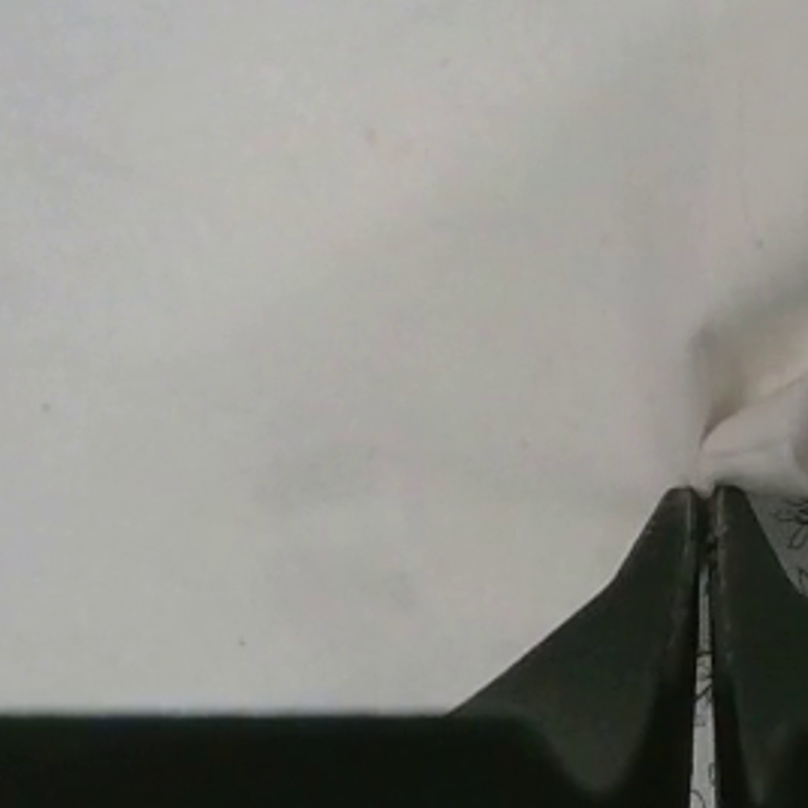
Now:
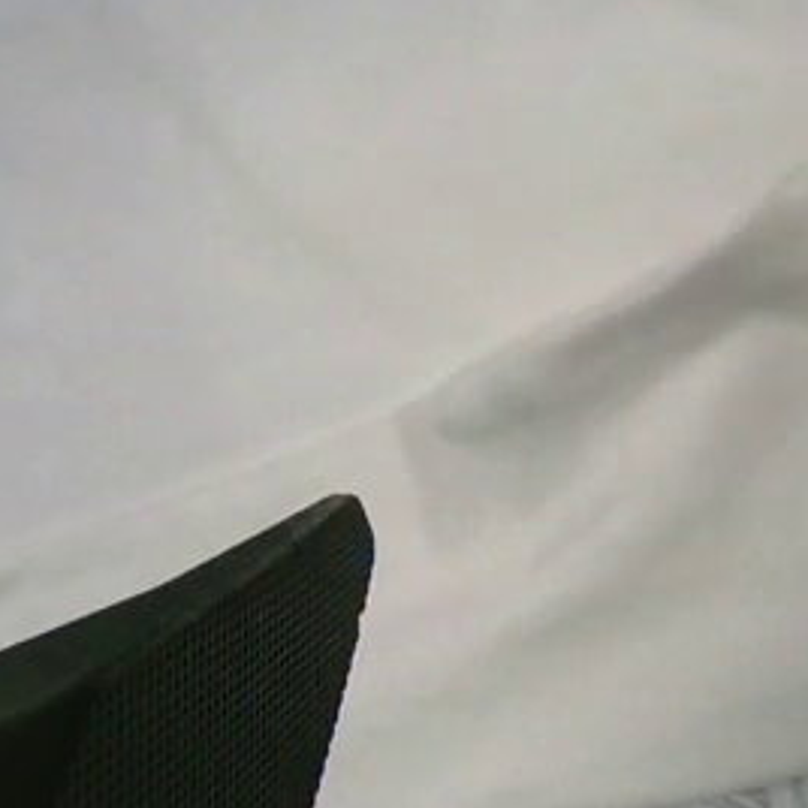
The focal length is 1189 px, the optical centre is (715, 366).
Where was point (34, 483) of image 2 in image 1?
out of view
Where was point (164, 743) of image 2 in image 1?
on the gripper
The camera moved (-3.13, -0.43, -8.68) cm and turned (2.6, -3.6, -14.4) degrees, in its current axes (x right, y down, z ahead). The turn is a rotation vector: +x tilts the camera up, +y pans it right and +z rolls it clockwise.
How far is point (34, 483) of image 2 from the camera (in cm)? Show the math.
In image 1: out of view, so can't triangulate
Estimated depth ≈ 35.3 cm
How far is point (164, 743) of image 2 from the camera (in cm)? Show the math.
In image 1: it moves with the camera, so can't triangulate
Estimated depth ≈ 9.3 cm
